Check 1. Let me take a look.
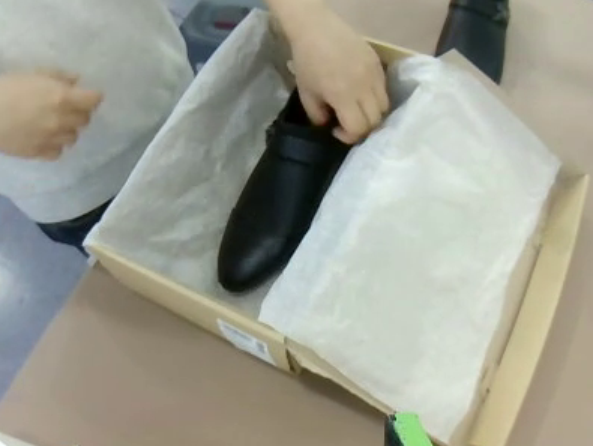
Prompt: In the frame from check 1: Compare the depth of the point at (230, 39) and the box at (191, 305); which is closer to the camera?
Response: The closer one is the box at (191, 305).

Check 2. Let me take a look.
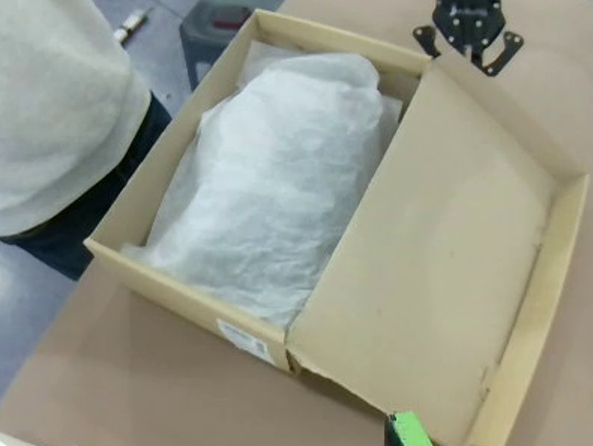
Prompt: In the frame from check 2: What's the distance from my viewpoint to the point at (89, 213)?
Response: It's roughly 770 mm from the lens.

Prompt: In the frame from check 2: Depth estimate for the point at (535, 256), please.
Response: 562 mm or so.

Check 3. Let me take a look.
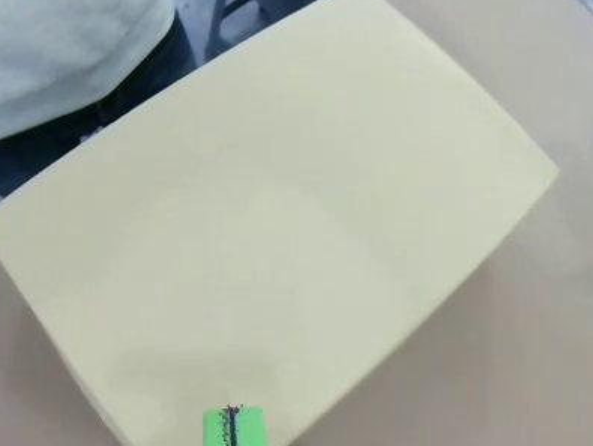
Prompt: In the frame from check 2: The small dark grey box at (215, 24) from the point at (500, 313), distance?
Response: Around 1222 mm.

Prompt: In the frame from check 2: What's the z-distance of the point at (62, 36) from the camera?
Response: Around 567 mm.

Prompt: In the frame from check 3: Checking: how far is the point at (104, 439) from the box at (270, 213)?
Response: roughly 212 mm

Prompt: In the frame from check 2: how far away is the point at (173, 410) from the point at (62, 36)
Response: approx 436 mm

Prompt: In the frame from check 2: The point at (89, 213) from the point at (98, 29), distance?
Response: Roughly 280 mm in a straight line.

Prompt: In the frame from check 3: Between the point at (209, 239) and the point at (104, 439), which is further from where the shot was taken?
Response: The point at (104, 439), it's more distant.

